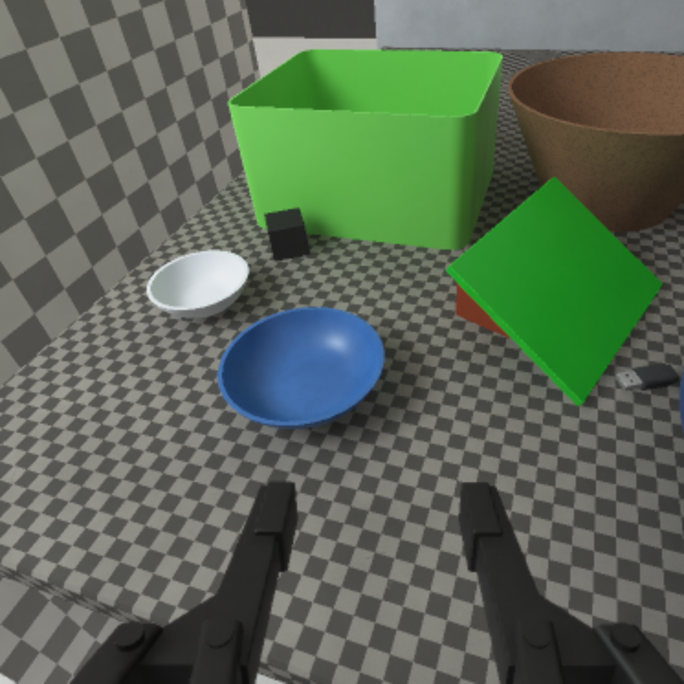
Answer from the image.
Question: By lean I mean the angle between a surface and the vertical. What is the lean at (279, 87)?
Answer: 0 degrees

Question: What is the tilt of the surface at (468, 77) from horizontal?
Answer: 90 degrees

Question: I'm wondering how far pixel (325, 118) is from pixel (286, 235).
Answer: 10 centimeters

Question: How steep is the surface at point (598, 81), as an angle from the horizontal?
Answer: 66 degrees

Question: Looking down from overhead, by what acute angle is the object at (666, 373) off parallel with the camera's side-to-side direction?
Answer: 6 degrees

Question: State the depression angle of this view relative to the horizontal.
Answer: 42 degrees

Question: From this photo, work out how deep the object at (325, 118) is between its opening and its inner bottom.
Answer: 12 centimeters

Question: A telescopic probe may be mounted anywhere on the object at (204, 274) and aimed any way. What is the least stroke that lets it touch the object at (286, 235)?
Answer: 3 centimeters

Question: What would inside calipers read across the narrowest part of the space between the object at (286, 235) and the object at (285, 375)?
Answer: 11 centimeters

